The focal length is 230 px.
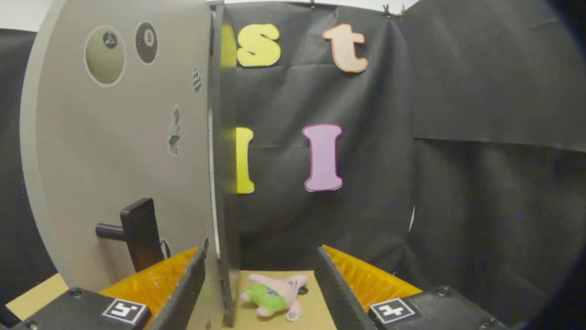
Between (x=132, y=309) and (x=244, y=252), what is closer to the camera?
(x=132, y=309)

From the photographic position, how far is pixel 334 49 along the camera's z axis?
3.170 feet

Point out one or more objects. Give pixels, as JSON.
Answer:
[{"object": "pale grey cabinet door", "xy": [124, 135]}, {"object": "black handle", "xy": [139, 233]}]

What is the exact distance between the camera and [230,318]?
0.567 m

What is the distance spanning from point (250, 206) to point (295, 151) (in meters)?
0.360

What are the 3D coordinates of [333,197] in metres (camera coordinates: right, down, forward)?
(0.193, 0.174, 1.080)

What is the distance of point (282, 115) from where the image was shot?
3.344ft

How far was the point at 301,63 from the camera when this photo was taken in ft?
3.230

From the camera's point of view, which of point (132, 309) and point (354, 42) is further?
point (354, 42)

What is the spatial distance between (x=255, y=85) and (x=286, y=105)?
0.581 ft

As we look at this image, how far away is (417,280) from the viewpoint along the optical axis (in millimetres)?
903

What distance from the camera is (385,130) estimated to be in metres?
1.036

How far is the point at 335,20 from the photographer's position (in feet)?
3.097

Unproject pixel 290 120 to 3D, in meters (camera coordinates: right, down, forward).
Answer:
(-0.006, -0.224, 1.023)

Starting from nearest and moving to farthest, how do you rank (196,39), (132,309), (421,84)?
(132,309), (196,39), (421,84)

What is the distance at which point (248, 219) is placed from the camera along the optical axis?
1.087 metres

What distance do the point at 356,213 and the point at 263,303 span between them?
2.083 ft

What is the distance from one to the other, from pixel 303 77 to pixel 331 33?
315 millimetres
